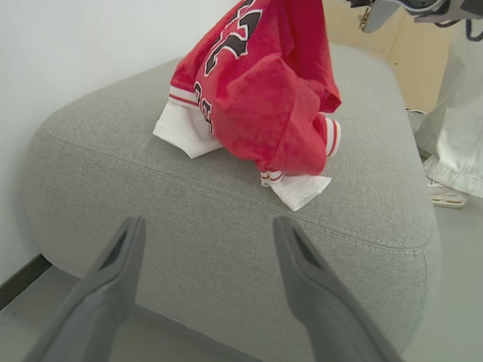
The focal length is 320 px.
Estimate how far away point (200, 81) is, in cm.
33.0
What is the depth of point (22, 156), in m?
0.494
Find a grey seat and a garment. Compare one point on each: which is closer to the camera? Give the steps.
Grey seat: at (108, 174), depth ≈ 38.4 cm
Garment: at (461, 137), depth ≈ 89.5 cm
Depths: 38.4 < 89.5
Answer: grey seat
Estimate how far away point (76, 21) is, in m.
0.500
